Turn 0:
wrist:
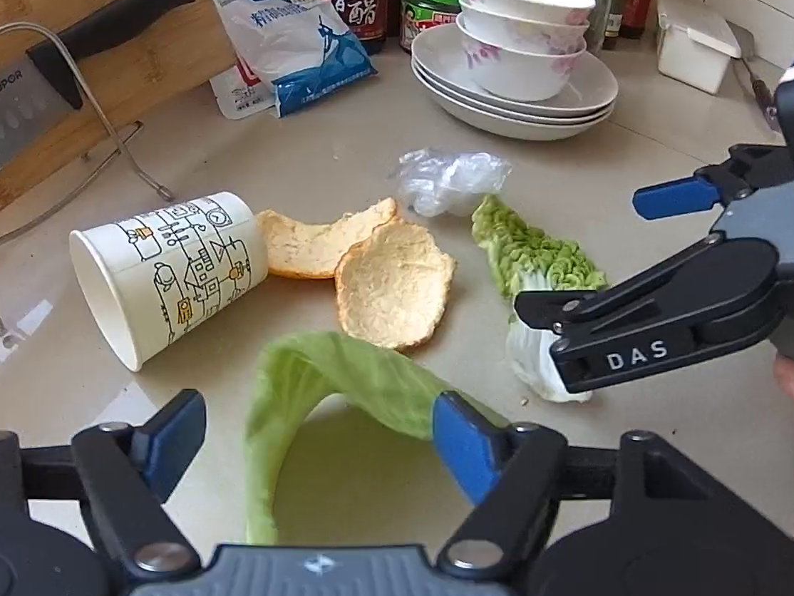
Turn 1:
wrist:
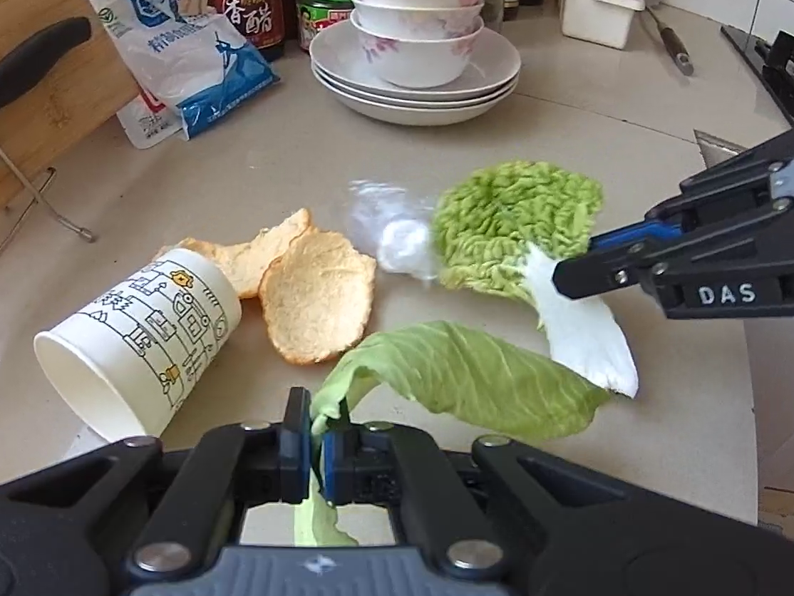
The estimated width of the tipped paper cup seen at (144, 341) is 6 cm.
